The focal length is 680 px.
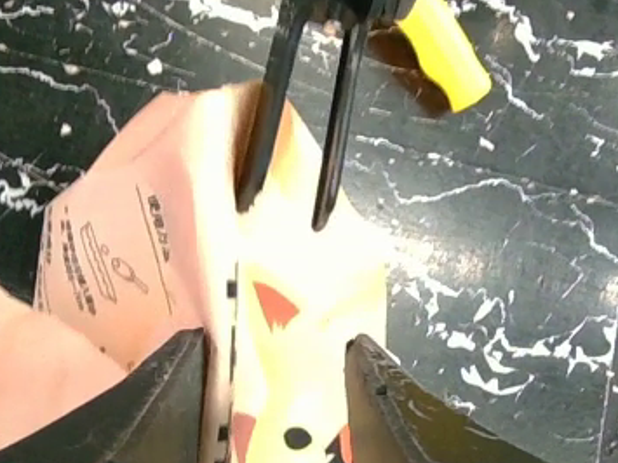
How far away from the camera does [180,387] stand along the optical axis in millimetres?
111

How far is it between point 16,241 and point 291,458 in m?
0.161

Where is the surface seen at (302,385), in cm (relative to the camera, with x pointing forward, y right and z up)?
(20.0, -0.2, -4.6)

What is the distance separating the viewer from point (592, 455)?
0.351 metres

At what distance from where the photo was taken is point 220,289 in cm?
14.2

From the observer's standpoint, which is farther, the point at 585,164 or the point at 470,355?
the point at 585,164

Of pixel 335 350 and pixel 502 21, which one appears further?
pixel 502 21

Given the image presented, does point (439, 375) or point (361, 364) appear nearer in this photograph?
point (361, 364)

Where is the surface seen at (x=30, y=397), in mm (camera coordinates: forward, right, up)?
(179, -76, -45)

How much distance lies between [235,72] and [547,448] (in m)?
0.243

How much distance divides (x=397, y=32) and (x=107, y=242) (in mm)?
211

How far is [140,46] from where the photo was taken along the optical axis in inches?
12.05

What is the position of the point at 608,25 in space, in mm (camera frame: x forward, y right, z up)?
(373, 160, 110)

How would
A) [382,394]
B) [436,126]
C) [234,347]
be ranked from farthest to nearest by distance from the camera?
[436,126]
[234,347]
[382,394]

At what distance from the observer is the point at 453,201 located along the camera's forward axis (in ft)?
1.118

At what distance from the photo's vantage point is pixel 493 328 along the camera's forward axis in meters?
0.341

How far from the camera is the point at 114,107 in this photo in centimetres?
30.1

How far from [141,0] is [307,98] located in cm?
8.7

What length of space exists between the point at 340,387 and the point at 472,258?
0.496ft

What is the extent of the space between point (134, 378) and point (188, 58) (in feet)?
0.751

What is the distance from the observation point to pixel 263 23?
0.322 metres

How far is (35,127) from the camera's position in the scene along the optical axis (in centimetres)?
29.1

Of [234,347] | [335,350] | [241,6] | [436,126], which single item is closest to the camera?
[234,347]
